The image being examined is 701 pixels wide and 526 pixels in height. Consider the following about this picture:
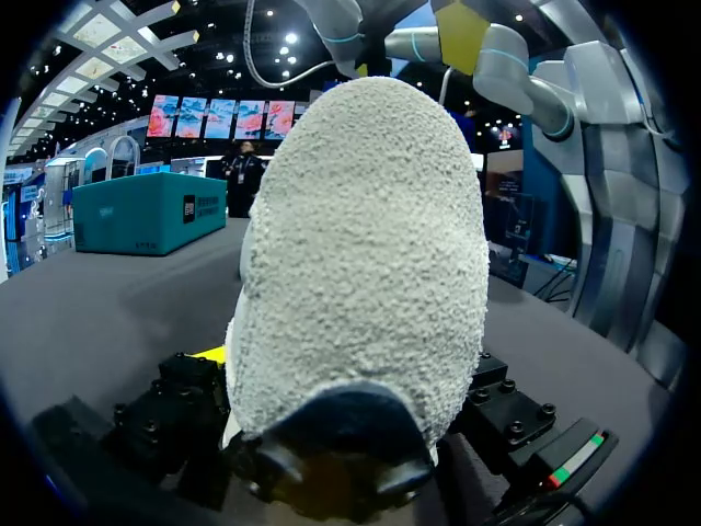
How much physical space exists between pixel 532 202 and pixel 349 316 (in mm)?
2433

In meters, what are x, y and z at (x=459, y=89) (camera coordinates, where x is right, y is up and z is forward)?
(2.886, 4.298, 4.012)

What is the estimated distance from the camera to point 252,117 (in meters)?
4.602

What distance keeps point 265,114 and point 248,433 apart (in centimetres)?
622.1

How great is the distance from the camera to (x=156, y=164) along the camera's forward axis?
13.531ft

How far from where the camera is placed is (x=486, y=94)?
1.022 feet

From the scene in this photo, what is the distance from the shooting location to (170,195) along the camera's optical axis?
0.299 metres

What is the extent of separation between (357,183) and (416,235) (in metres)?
0.018

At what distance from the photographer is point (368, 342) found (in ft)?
0.152

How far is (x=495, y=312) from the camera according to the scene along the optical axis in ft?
0.764

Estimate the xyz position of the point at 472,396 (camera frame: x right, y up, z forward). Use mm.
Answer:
(41, -43, 56)

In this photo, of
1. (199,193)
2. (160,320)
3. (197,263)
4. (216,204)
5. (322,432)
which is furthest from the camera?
(216,204)

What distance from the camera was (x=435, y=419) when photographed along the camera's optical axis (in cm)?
4.6

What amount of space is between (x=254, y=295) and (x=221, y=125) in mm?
6310

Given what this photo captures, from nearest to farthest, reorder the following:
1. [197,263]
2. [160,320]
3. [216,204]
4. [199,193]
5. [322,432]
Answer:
[322,432]
[160,320]
[197,263]
[199,193]
[216,204]

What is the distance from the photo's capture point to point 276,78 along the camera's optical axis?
4149mm

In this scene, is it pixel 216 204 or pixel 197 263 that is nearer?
pixel 197 263

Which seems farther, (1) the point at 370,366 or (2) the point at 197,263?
(2) the point at 197,263

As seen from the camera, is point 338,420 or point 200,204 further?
point 200,204

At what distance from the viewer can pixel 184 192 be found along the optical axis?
0.350m

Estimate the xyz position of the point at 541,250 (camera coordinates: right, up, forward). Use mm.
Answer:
(1964, 119, 1670)

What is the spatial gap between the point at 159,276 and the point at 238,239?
26.5 cm

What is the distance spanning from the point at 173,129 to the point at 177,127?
0.451ft
